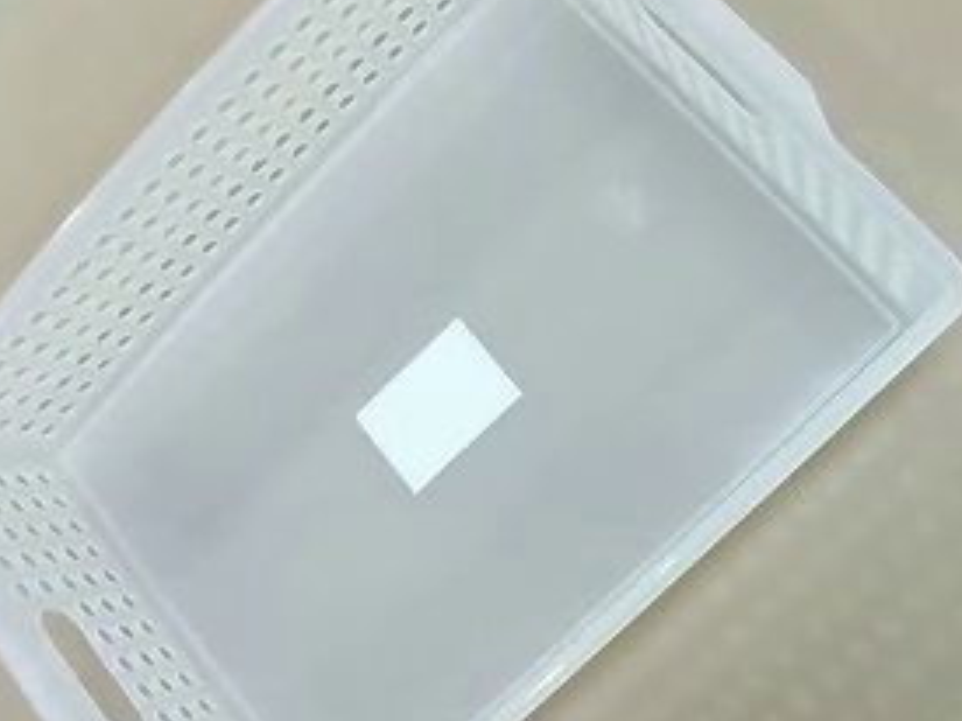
Could a parallel gripper set to 0.5 m close around the white perforated plastic basket? yes
